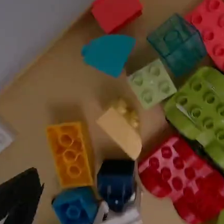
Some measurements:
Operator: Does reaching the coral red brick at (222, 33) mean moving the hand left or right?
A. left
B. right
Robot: B
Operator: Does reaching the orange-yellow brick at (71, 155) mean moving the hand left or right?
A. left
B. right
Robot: A
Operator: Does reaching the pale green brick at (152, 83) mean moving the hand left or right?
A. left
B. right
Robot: B
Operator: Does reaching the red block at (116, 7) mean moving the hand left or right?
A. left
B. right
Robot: A
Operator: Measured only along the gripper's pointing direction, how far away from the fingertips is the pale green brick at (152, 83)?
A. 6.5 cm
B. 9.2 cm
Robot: B
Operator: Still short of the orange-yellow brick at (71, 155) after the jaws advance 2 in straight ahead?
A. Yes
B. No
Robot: A
